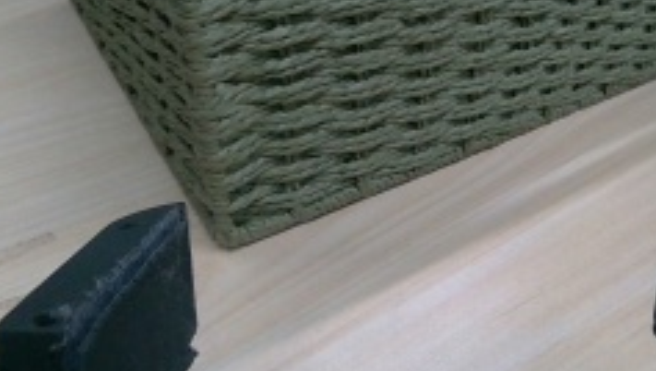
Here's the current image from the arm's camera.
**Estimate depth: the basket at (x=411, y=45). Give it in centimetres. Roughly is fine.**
The basket at (x=411, y=45) sits about 22 centimetres away.

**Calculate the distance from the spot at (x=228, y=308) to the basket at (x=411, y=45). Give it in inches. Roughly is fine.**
approx 5 inches

